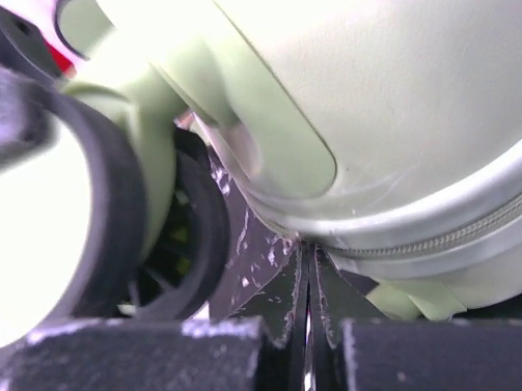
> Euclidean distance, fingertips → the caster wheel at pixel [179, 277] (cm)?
roughly 5.4cm
